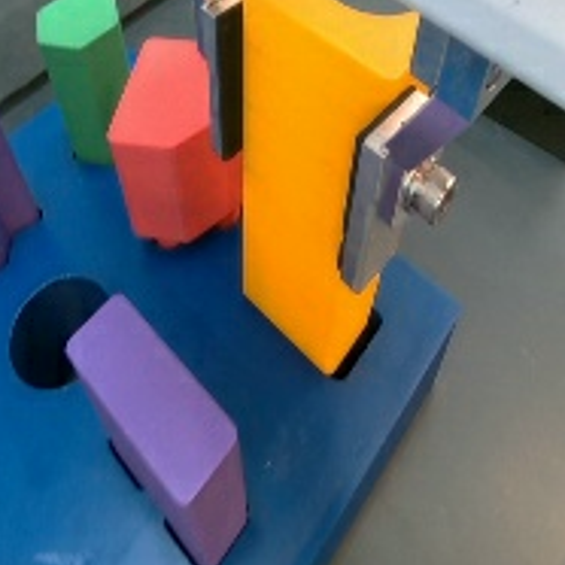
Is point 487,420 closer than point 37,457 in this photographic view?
No

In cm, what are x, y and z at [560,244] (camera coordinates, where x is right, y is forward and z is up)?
(16.4, 28.5, 1.7)

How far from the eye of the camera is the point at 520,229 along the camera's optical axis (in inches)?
11.44

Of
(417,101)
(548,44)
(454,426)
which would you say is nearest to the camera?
(548,44)

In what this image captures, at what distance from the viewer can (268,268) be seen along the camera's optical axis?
6.92 inches

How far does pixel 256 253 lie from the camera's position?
177mm

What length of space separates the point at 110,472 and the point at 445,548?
14.1 cm

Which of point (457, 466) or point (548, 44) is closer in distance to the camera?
point (548, 44)

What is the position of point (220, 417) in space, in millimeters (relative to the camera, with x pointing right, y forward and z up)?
(-16, 124, -27)

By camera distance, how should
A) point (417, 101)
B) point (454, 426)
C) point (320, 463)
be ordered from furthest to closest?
1. point (454, 426)
2. point (320, 463)
3. point (417, 101)

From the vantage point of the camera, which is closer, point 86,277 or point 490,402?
point 86,277

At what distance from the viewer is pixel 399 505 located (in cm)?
21.4

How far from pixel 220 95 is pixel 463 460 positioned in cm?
16.8

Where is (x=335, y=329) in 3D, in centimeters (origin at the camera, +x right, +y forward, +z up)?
(1.9, 16.8, -1.2)

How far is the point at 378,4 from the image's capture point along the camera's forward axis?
411mm

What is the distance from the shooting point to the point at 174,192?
7.43 inches

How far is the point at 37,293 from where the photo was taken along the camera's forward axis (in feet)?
0.68

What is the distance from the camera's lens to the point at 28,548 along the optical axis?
0.515 feet

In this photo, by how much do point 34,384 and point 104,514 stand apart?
0.07m

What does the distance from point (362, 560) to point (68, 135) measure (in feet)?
0.72

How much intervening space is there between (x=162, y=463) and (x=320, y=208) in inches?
2.75

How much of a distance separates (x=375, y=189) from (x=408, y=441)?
143 millimetres

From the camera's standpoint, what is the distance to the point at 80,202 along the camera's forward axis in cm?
23.3
